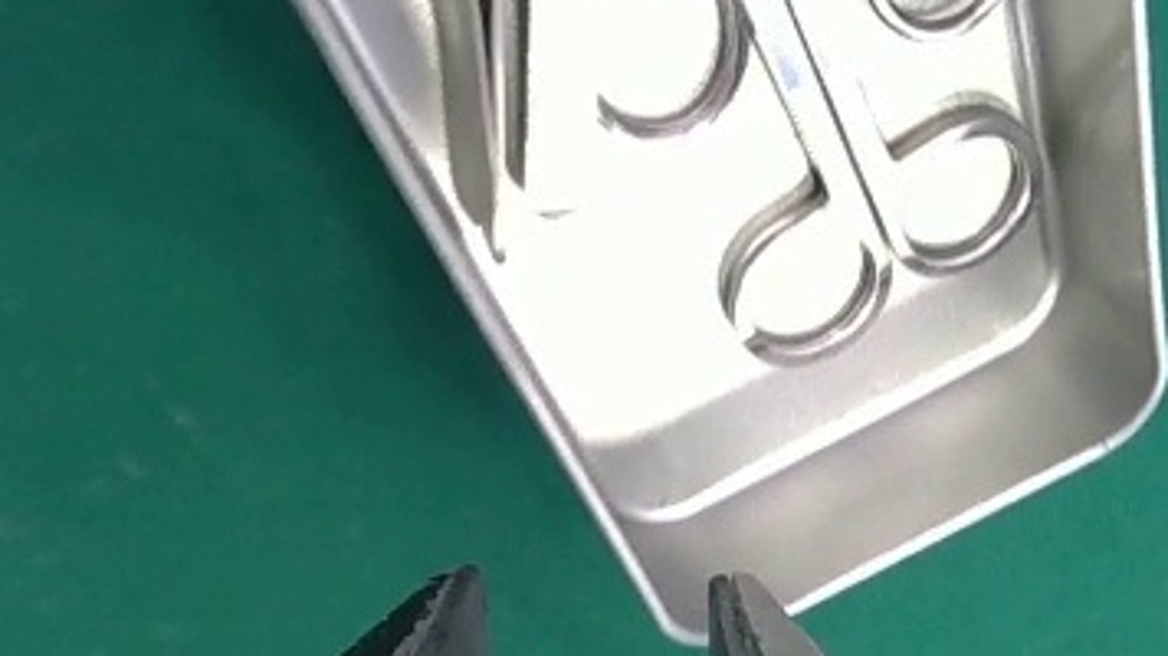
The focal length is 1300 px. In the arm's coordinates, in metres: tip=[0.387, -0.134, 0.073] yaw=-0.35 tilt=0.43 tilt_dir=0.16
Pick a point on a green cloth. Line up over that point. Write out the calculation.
Green cloth: pixel (54, 388)
Where the gripper would land: (496, 377)
Gap right in the image ≈ -0.057 m
Gap up in the image ≈ 0.007 m
Image right, in the arm's axes = (cos(yaw), sin(yaw)) = (cos(-0.35), sin(-0.35)) = (0.939, -0.343)
Image up, in the arm's axes = (-sin(yaw), cos(yaw)) = (0.343, 0.939)
Move = gap right × image right + gap up × image up = -0.057 × (0.939, -0.343) + 0.007 × (0.343, 0.939) = (-0.051, 0.026) m
Target = tip + move = (0.387, -0.134) + (-0.051, 0.026) = (0.336, -0.108) m
Length of the move = √((-0.051)² + 0.026²) = 0.057 m
Lined up before moving (within 0.02 m)? 0.057 ≥ 0.02, so no
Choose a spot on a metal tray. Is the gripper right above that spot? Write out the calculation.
Metal tray: pixel (1012, 372)
Where the gripper would land: (496, 377)
Gap right in the image ≈ 0.087 m
Gap up in the image ≈ -0.020 m
Image right, in the arm's axes = (cos(yaw), sin(yaw)) = (cos(-0.35), sin(-0.35)) = (0.939, -0.343)
Image up, in the arm's axes = (-sin(yaw), cos(yaw)) = (0.343, 0.939)
Move = gap right × image right + gap up × image up = 0.087 × (0.939, -0.343) + (-0.020) × (0.343, 0.939) = (0.075, -0.049) m
Target = tip + move = (0.387, -0.134) + (0.075, -0.049) = (0.462, -0.183) m
Length of the move = √(0.075² + (-0.049)²) = 0.090 m
Lined up (within 0.02 m)? 0.090 ≥ 0.02, so no
